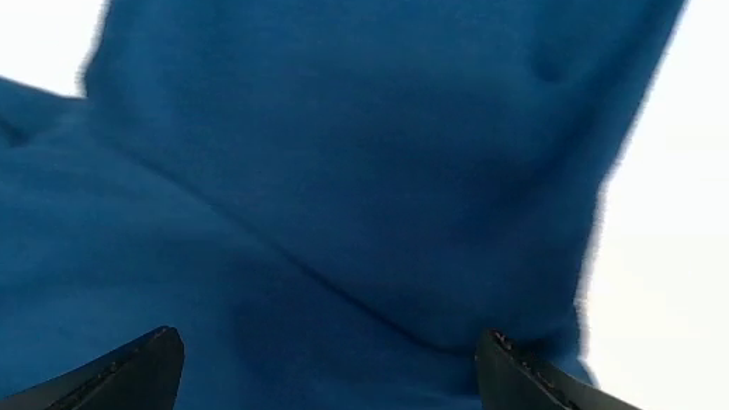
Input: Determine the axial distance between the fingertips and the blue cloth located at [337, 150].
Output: ~3.3 centimetres.
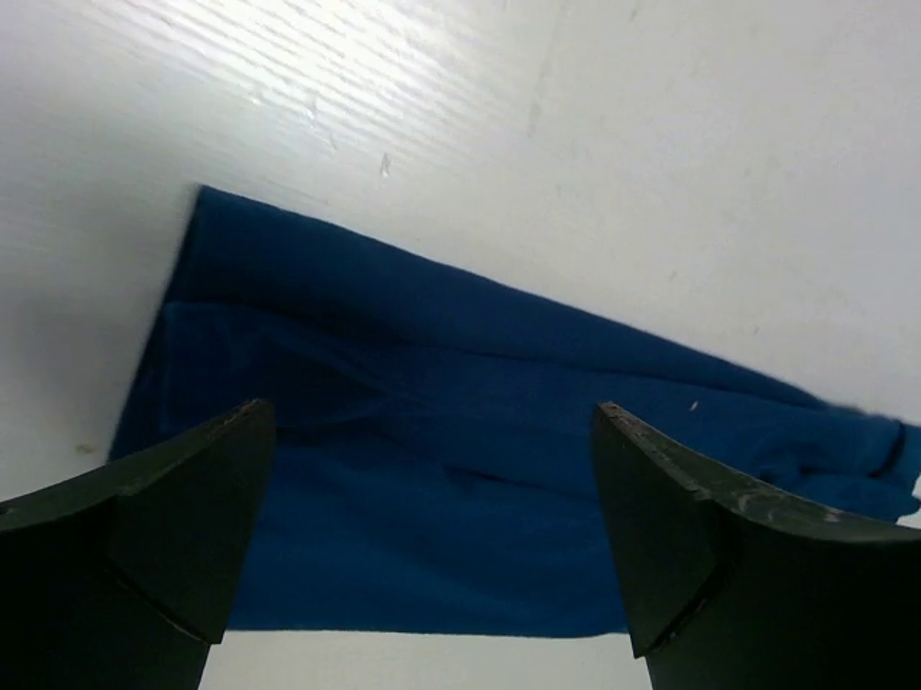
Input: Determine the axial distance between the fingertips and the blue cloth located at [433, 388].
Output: ~6.9 centimetres.
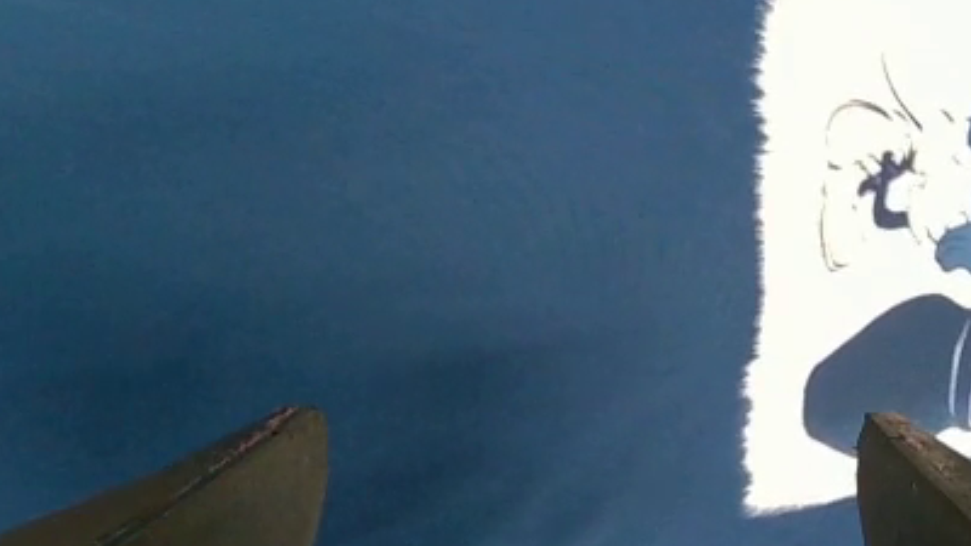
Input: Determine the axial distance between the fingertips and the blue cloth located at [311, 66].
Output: ~8.4 centimetres.
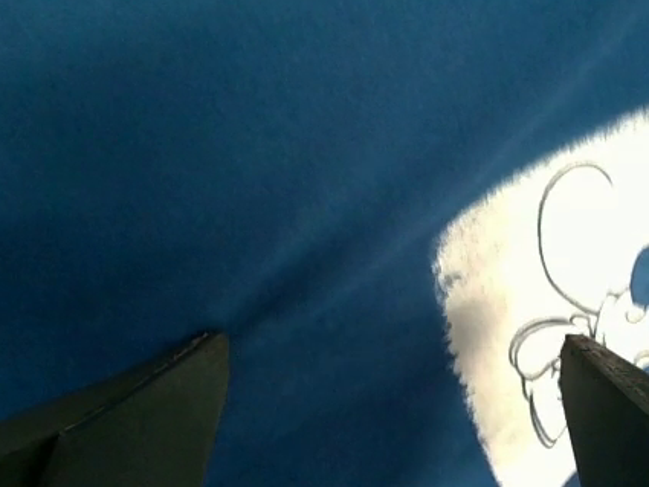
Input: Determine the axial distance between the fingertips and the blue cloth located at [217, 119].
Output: ~2.8 centimetres.
